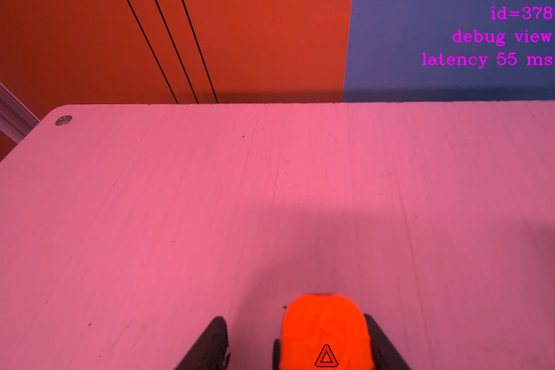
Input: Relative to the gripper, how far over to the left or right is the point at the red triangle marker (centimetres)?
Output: 1.0cm to the right
